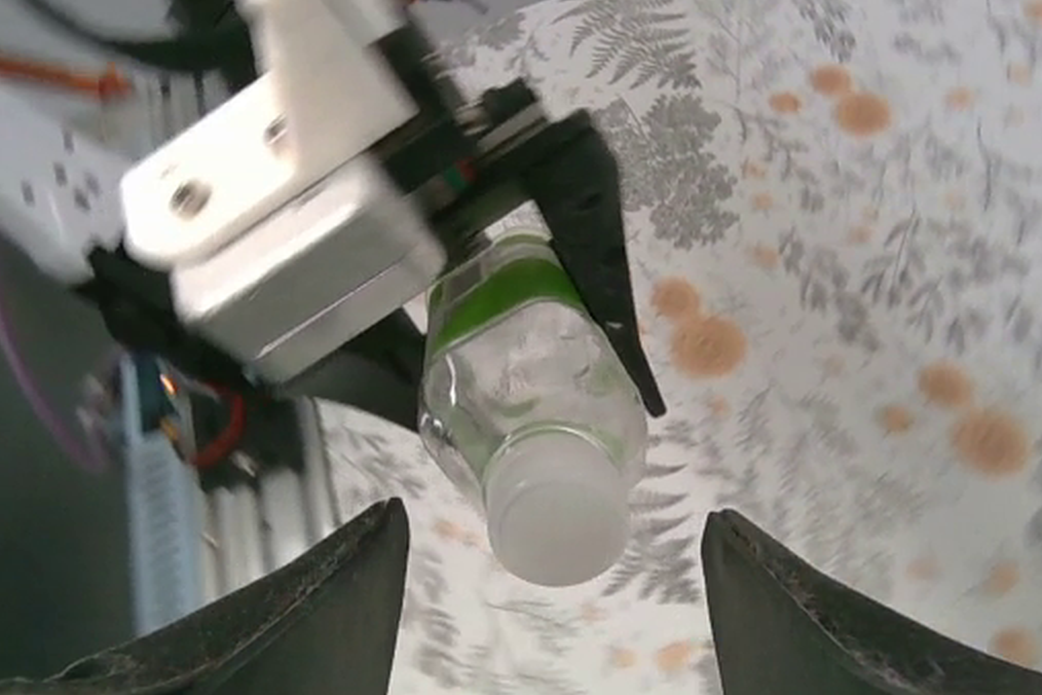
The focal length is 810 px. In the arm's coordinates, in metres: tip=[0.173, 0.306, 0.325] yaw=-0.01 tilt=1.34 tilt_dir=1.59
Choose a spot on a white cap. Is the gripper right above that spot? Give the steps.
White cap: pixel (560, 517)
Going straight down, the gripper lands at: (575, 579)
Error right in the image ≈ -0.002 m
Error up in the image ≈ 0.011 m
Image right, in the arm's axes = (cos(yaw), sin(yaw)) = (cos(-0.01), sin(-0.01)) = (1.000, -0.010)
Image up, in the arm's axes = (-sin(yaw), cos(yaw)) = (0.010, 1.000)
Move = error right · image right + error up · image up = -0.002 · (1.000, -0.010) + 0.011 · (0.010, 1.000) = (-0.002, 0.011) m
Target = tip + move = (0.173, 0.306) + (-0.002, 0.011) = (0.171, 0.317) m
Length of the move = √((-0.002)² + 0.011²) = 0.011 m
Lined up (within 0.02 m)? 0.011 < 0.02, so yes
